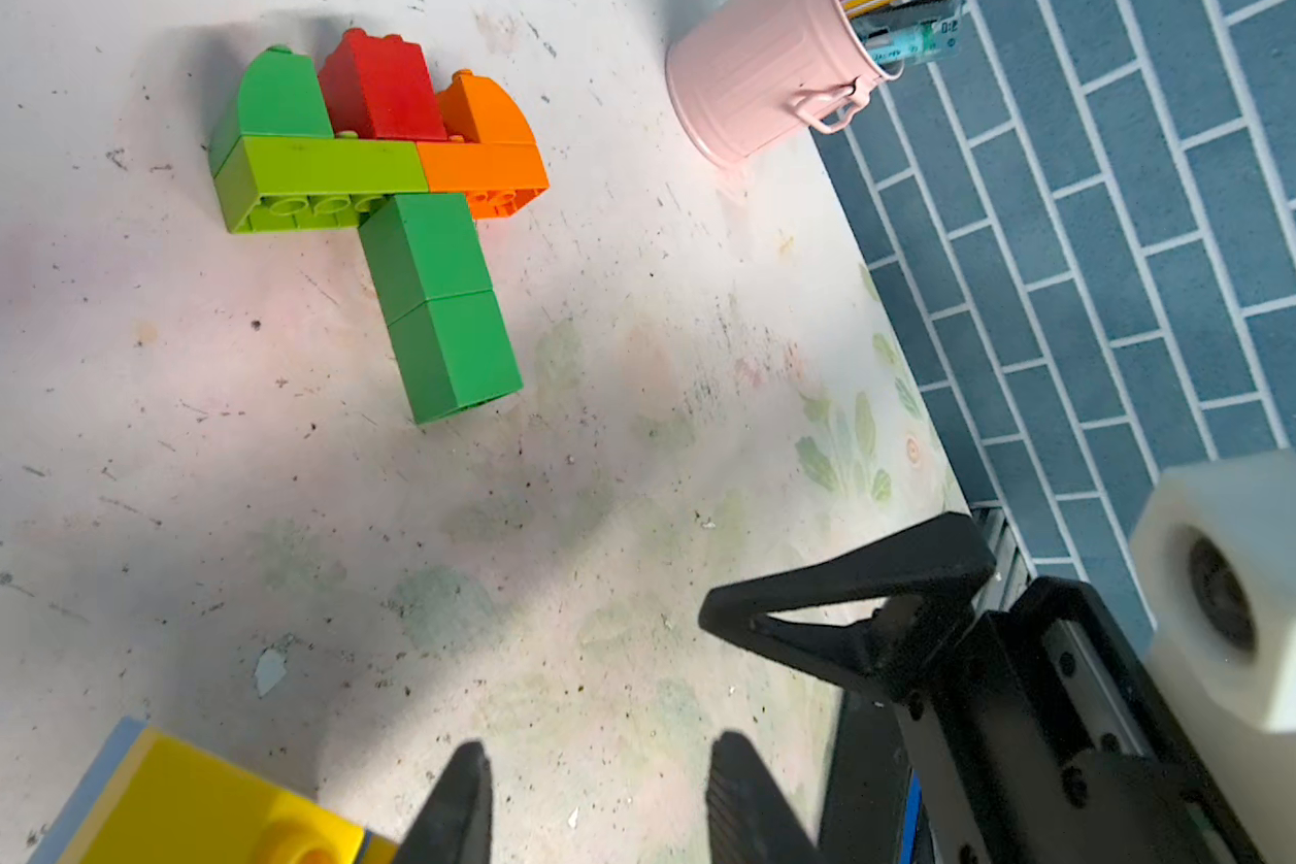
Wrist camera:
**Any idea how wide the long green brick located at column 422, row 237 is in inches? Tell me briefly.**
Around 1.7 inches across.

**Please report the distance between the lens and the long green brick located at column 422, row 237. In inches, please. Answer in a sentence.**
The long green brick located at column 422, row 237 sits about 10.2 inches away.

